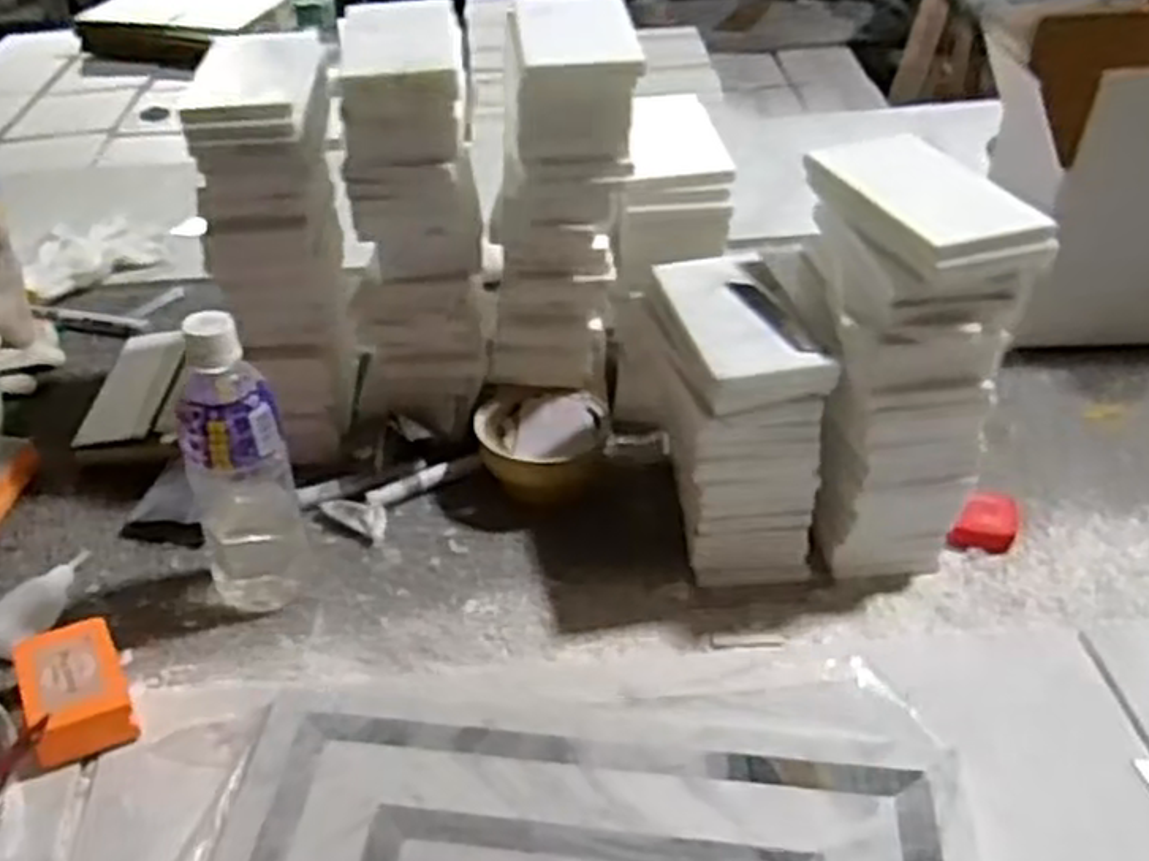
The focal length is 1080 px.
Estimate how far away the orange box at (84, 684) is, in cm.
67.2
